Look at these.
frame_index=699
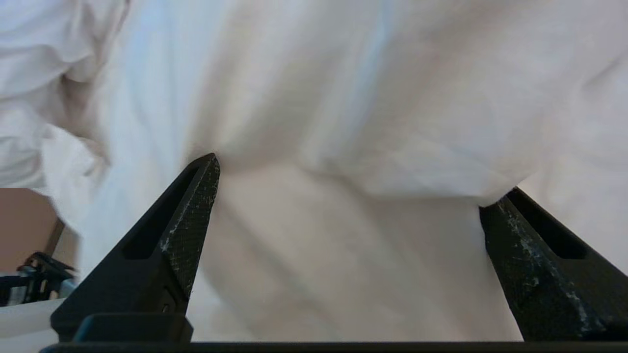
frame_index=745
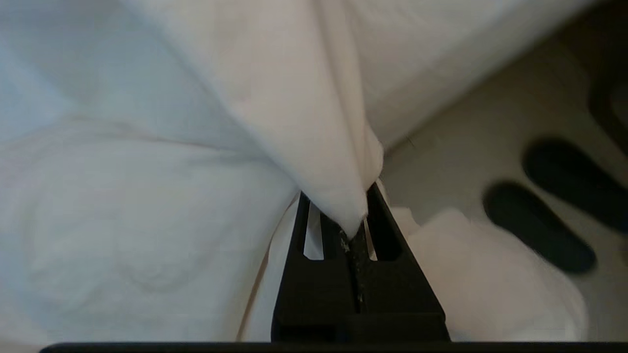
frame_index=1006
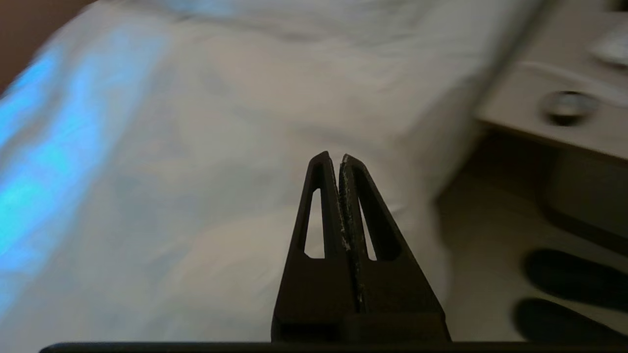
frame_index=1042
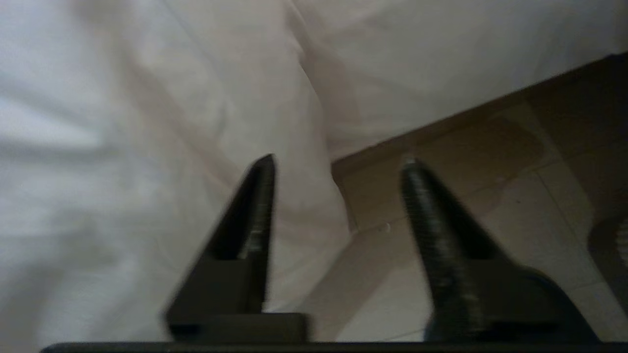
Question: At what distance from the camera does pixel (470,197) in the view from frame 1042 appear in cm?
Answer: Approx. 63.7 cm

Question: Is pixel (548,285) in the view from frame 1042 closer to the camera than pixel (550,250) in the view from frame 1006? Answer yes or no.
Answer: Yes

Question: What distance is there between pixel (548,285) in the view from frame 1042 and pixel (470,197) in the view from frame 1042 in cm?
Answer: Approx. 19.9 cm

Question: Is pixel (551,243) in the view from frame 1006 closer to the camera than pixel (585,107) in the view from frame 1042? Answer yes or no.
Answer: No

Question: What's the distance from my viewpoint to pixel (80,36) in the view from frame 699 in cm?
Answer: Approx. 45.5 cm

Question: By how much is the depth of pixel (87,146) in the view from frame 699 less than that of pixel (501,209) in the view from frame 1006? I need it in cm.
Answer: 52.1 cm

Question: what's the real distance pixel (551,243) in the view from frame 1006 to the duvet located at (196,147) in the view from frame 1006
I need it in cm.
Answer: Approx. 96.2 cm

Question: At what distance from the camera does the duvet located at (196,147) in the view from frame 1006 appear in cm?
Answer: Approx. 48.6 cm

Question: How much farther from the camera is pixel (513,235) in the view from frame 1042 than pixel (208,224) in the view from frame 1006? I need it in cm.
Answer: 17.9 cm

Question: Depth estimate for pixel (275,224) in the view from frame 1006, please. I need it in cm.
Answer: Approx. 41.2 cm

